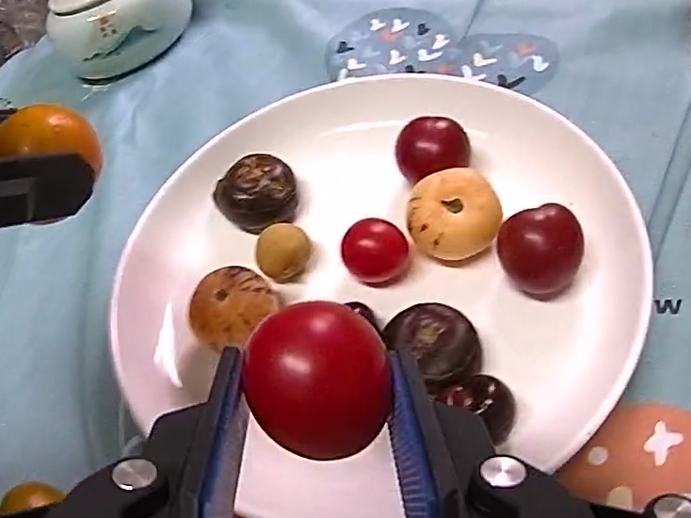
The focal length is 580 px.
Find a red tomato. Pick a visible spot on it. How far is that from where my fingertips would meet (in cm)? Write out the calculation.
Where the fingertips would meet: pixel (326, 377), depth ≈ 12.9 cm
Red tomato: pixel (315, 379), depth ≈ 10.2 cm
Forward = object depth − fingertip depth = 10.2 − 12.9 = -2.7 cm
Right of the fingertips ≈ -0.2 cm
Down from the fingertips ≈ -0.8 cm
Total distance = √(forward² + right² + down²) = √((-2.7)² + (-0.2)² + (-0.8)²) = 2.8 cm
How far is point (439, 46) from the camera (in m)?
0.395
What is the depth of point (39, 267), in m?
0.347
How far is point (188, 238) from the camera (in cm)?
31.5
